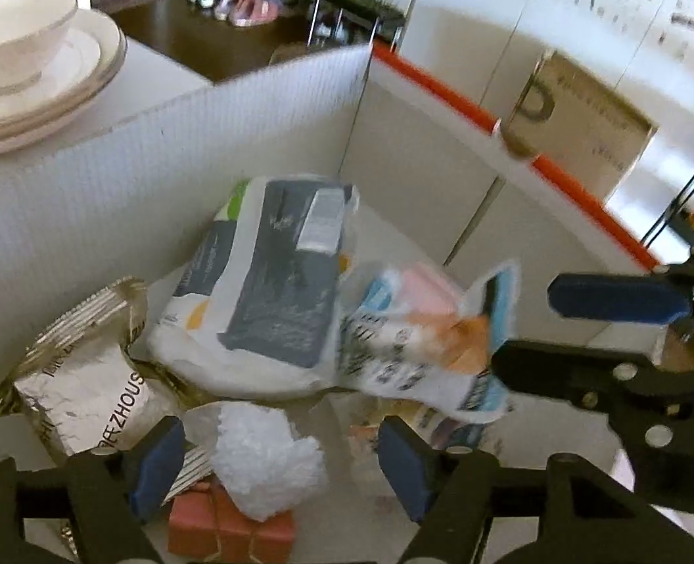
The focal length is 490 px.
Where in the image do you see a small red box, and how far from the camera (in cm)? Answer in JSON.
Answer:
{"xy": [229, 522], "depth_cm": 17.3}

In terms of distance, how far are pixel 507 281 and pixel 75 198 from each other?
179mm

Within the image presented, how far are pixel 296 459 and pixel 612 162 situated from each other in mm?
1595

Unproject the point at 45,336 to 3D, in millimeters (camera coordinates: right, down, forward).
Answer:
(-129, 22, 183)

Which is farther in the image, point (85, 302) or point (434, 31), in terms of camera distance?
point (434, 31)

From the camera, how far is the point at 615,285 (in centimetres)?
16.3

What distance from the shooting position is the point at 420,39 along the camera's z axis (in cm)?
180.4

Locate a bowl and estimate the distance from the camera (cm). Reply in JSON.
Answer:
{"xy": [5, 75], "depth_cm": 26.5}

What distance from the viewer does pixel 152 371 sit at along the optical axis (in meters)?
0.199

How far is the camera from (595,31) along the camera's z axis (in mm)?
1353

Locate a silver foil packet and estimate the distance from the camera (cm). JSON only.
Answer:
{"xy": [84, 390], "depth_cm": 17.3}

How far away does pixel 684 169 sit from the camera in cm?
138.8

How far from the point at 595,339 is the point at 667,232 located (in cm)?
158.2

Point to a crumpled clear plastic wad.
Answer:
(265, 459)

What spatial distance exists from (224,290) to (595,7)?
1683mm

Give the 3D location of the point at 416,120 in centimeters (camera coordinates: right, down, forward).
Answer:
(4.3, -9.5, 27.8)

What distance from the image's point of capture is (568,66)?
4.626 ft

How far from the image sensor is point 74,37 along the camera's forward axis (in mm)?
330

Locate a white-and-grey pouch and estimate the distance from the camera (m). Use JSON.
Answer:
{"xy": [268, 292], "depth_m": 0.214}

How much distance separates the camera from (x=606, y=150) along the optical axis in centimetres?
141.0

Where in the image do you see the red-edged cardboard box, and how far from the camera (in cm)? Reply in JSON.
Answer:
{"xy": [130, 187], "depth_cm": 19.8}

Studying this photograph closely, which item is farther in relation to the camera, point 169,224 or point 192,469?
point 169,224

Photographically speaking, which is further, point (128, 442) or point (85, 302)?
point (85, 302)
